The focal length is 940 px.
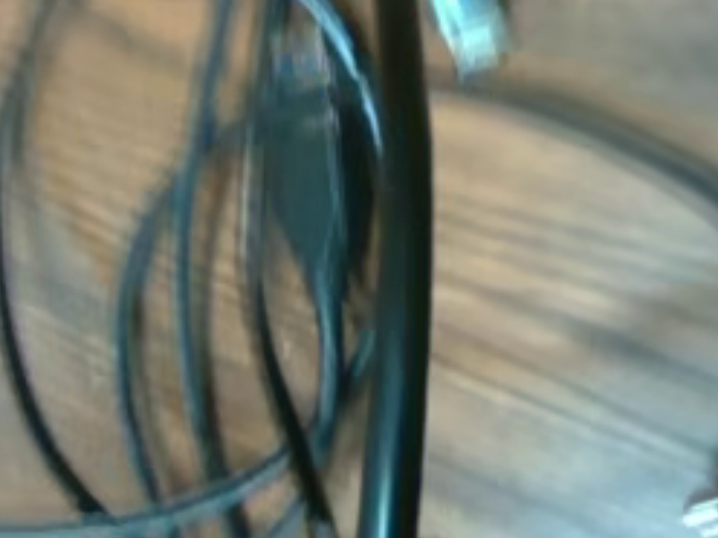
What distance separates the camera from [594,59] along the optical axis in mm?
136

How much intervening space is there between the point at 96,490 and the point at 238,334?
0.230ft

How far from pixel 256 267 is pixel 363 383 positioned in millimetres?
31

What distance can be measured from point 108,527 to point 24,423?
35mm

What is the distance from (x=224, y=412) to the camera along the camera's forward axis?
0.655 ft

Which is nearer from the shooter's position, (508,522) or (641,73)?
(641,73)

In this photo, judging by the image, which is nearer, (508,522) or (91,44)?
(508,522)

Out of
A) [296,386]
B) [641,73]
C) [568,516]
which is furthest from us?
[296,386]

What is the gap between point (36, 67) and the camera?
0.685ft

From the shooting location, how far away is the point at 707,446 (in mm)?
140

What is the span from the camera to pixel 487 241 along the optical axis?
154 millimetres

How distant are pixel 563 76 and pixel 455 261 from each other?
1.43 inches

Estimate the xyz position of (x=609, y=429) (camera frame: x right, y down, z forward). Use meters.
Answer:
(0.040, 0.026, 0.149)

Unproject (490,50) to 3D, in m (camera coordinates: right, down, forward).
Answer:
(0.021, -0.034, 0.144)

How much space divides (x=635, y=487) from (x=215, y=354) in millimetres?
90

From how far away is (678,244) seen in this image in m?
0.136

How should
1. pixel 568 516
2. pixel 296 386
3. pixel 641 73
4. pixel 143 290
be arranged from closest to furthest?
pixel 641 73
pixel 568 516
pixel 296 386
pixel 143 290

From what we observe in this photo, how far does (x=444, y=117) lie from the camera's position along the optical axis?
15.3 cm

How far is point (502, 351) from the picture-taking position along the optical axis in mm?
157

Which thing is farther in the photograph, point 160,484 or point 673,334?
point 160,484

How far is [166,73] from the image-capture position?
18.7 cm

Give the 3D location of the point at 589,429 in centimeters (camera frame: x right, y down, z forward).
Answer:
(3.7, 2.6, 15.1)

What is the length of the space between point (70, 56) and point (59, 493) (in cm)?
11.1
